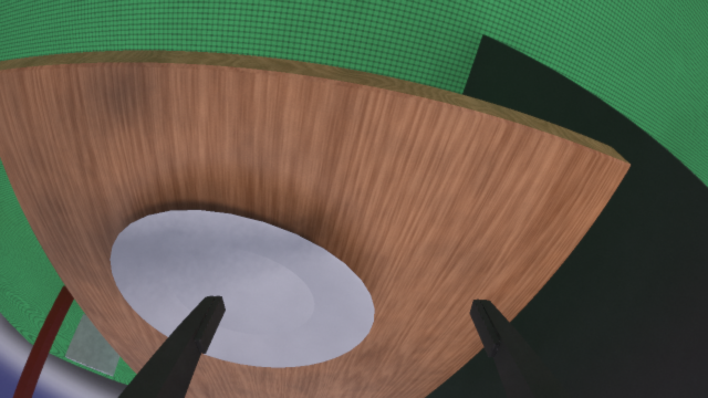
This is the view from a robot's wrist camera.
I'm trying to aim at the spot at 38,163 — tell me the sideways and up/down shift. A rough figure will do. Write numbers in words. twenty-four centimetres to the left, then four centimetres up
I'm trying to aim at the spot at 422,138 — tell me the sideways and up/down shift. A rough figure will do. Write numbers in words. four centimetres to the right, then four centimetres up
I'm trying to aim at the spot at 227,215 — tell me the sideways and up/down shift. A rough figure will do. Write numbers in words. seven centimetres to the left, then zero centimetres up
